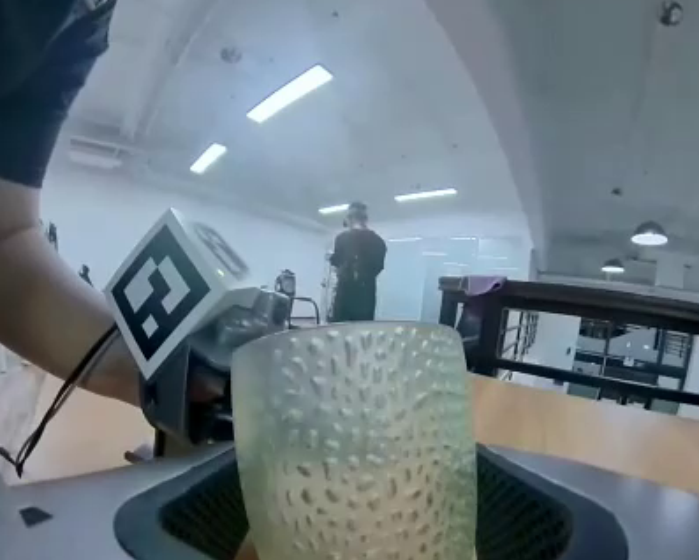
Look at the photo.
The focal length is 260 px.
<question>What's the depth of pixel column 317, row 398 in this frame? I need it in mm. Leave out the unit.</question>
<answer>55</answer>
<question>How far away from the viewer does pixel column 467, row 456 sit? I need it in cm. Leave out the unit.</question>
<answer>5.9</answer>
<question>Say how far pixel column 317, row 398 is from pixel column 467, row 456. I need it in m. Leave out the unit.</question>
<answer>0.046</answer>
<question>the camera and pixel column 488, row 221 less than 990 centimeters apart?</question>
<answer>yes</answer>
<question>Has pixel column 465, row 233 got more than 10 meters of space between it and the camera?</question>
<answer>no</answer>
